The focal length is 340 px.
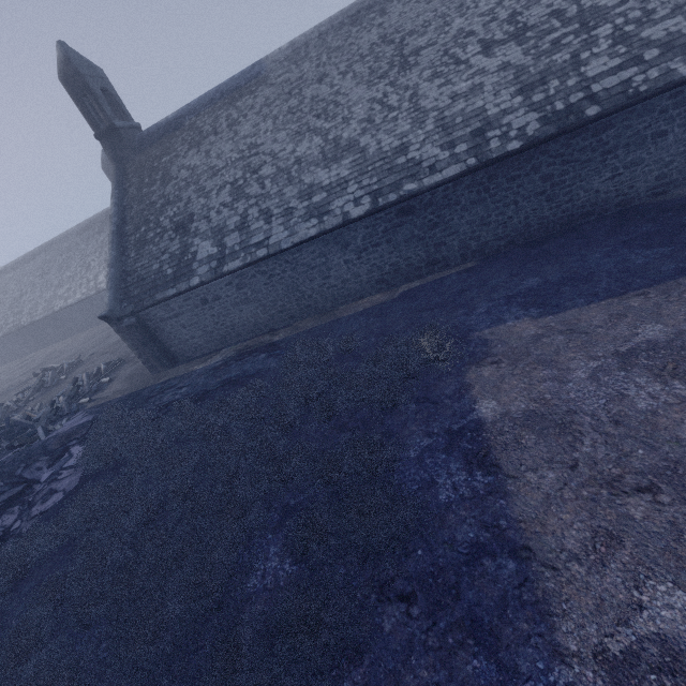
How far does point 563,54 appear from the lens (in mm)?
9898

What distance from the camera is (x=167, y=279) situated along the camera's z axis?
1371 centimetres

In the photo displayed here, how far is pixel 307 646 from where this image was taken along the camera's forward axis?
405 cm

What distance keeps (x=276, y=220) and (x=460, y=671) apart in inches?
486

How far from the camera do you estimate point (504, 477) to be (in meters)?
5.17

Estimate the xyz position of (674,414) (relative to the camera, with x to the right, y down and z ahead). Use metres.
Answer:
(4.76, 1.02, 4.92)

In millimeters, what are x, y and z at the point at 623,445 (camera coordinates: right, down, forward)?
(3971, 1450, 4859)

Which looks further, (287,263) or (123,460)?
(287,263)

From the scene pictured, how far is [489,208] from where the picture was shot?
10.8 metres

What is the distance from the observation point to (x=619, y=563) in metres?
3.85

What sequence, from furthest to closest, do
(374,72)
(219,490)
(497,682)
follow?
(374,72) > (219,490) > (497,682)

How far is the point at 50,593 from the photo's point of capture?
21.2ft

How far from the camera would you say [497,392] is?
6.57m

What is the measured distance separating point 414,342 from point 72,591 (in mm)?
8219

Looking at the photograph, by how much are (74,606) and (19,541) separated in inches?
144

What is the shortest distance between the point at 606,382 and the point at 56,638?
1056cm

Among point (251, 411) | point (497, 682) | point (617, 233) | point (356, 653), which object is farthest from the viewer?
point (617, 233)

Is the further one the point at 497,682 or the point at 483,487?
the point at 483,487

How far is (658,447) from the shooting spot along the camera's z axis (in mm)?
4652

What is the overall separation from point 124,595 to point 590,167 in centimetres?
1495

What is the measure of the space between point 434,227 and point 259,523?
32.3ft

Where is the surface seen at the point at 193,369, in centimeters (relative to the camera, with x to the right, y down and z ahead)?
(-613, 108, 1407)

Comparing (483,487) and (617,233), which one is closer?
(483,487)
